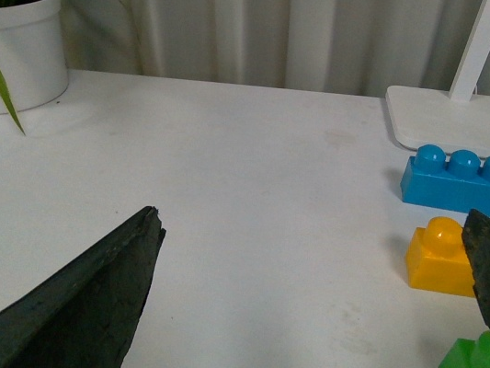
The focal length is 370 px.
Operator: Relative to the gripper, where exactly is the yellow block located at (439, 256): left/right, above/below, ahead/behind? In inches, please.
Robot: 4.5 right, 5.3 down and 4.6 forward
